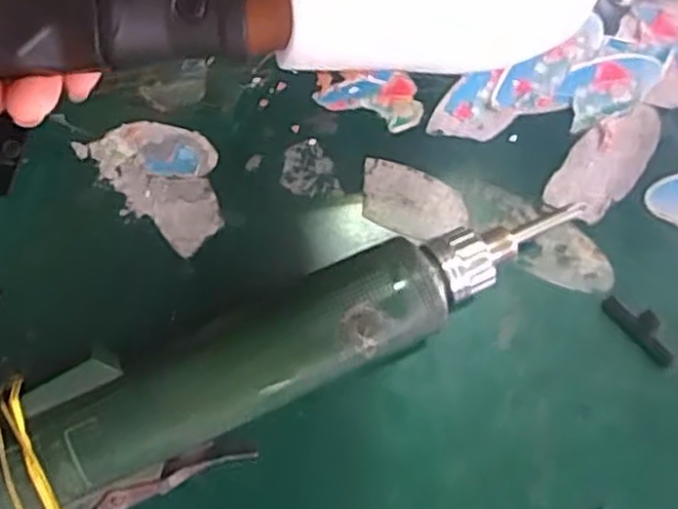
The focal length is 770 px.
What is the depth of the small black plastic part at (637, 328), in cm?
30.7
